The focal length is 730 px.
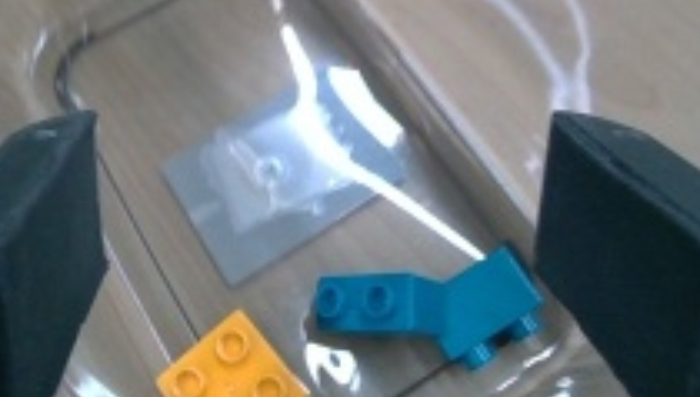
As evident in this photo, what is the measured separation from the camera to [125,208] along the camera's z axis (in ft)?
0.801

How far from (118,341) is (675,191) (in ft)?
0.628

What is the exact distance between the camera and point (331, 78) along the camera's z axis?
25.9 centimetres

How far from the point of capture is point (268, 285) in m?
0.237

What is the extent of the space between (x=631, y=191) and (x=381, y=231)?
0.528 ft

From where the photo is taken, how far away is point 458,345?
0.706ft

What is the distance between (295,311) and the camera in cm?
23.4

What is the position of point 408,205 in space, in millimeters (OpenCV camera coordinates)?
(19, 2, 246)

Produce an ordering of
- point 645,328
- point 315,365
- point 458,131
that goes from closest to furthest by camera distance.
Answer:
1. point 645,328
2. point 315,365
3. point 458,131

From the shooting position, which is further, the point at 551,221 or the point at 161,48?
the point at 161,48

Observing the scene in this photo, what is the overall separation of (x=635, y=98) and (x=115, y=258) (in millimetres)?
185

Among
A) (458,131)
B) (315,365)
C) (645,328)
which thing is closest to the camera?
(645,328)

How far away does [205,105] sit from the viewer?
25.5cm

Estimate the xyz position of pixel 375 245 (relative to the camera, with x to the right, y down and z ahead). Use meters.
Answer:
(0.007, 0.015, 0.242)

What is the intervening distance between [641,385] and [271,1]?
0.702ft

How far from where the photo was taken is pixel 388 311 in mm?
213

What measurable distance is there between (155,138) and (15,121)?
54mm

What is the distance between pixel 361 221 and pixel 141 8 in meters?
0.118

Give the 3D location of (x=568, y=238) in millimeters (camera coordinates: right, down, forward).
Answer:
(28, 5, 98)

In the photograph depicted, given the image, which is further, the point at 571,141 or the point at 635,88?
the point at 635,88

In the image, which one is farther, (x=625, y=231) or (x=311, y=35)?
(x=311, y=35)

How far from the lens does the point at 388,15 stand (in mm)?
268

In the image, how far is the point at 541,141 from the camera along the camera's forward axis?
254 millimetres
